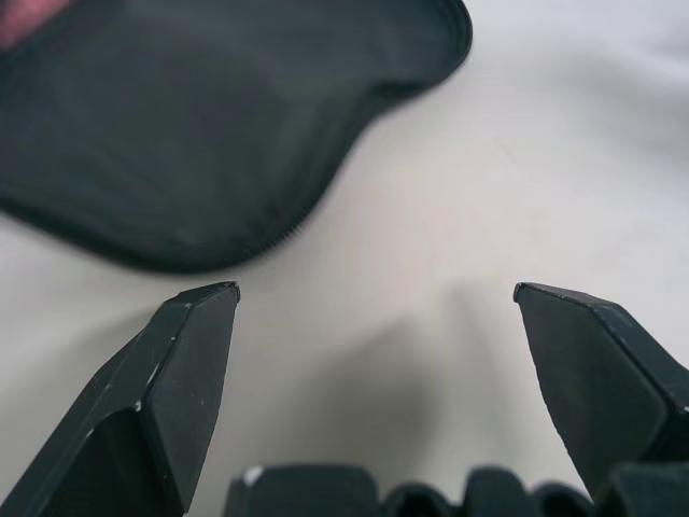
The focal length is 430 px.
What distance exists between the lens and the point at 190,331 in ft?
0.238

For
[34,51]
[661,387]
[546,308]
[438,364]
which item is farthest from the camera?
[34,51]

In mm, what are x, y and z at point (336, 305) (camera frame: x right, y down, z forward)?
(-3, 13, 128)

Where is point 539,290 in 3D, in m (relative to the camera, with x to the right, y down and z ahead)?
(0.044, 0.007, 0.096)

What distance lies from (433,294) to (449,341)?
0.016 meters

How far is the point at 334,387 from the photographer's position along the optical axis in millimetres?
113

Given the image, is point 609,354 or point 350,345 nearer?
point 609,354

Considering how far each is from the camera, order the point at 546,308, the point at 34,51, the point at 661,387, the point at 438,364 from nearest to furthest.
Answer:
the point at 661,387
the point at 546,308
the point at 438,364
the point at 34,51

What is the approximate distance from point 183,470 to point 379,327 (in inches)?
2.77

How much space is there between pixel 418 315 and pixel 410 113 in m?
0.104

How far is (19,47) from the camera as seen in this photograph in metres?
0.174

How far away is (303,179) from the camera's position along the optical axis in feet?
0.517

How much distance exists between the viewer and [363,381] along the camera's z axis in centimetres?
11.6

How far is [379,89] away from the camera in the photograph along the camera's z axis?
0.198 meters

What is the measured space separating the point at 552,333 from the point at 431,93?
0.503ft

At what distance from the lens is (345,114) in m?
0.181

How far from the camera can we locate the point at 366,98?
19.2cm

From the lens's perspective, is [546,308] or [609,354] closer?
[609,354]

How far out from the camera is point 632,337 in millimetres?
68

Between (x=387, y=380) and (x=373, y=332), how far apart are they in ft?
0.049

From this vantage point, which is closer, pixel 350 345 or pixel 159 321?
pixel 159 321

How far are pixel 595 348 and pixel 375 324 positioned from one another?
6.5cm

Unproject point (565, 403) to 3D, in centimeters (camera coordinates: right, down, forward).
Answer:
(4.2, 2.7, 8.0)
